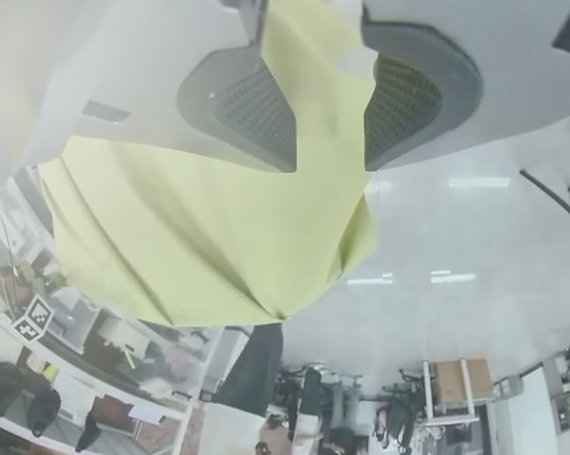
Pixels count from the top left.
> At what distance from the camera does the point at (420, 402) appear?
~145 cm
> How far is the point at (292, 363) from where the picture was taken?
~258 cm
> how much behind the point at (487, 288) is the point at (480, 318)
~16 cm
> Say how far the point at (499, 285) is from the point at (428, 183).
~93 cm
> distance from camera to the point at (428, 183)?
~67 cm
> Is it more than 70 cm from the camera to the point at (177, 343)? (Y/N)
Y
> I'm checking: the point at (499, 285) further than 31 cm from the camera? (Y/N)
Y
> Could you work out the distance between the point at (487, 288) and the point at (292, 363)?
~274 cm
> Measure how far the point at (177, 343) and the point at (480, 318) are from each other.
~233 cm
